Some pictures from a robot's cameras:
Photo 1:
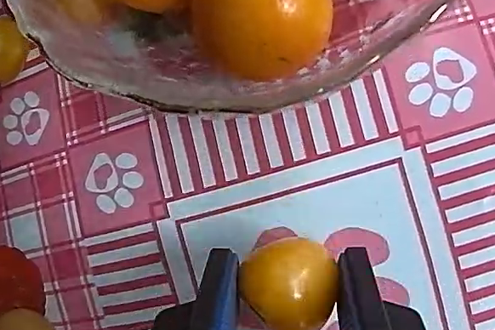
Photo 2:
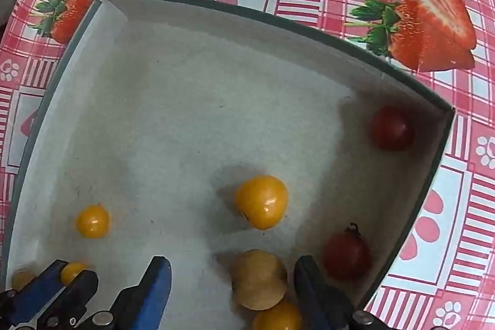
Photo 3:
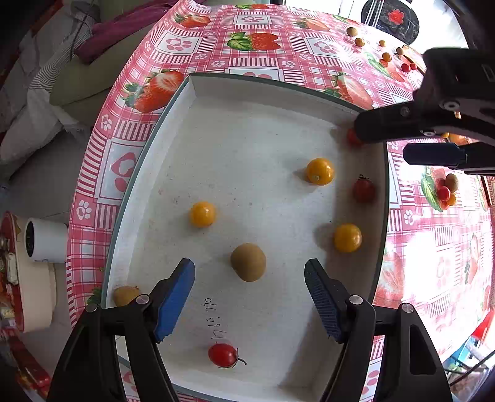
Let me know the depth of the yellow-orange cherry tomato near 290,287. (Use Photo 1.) 0.114 m
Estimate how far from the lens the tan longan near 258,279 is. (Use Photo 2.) 0.121 m
